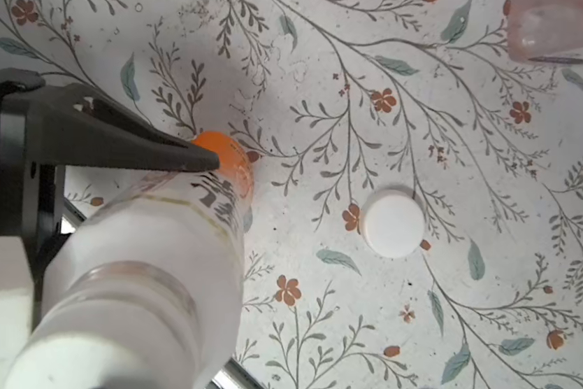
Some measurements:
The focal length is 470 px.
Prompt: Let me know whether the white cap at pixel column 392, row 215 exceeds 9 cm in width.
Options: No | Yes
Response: No

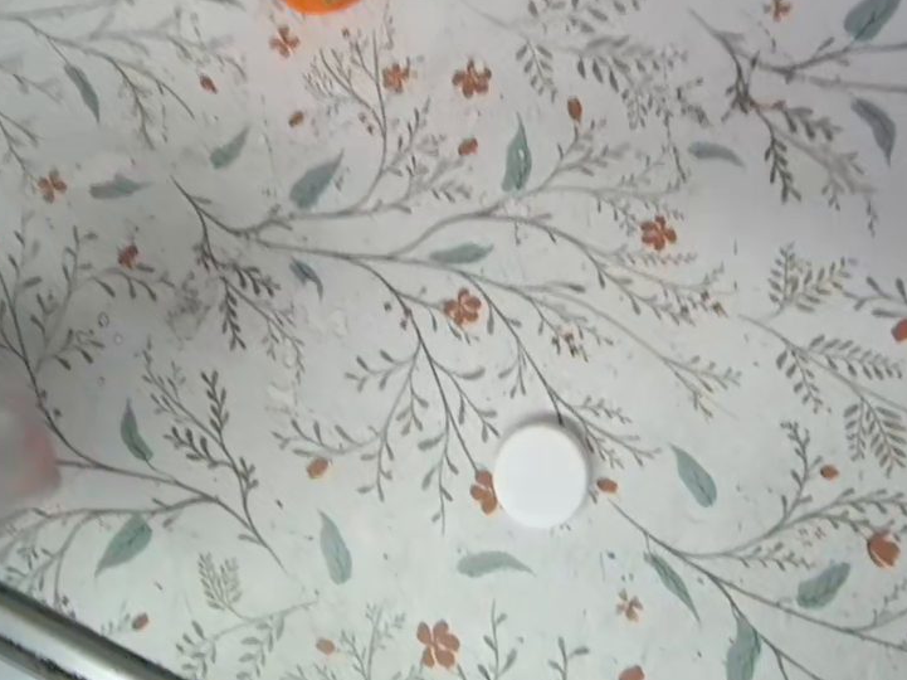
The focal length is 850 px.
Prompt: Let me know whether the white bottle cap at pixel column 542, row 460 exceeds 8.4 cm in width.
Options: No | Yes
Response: No

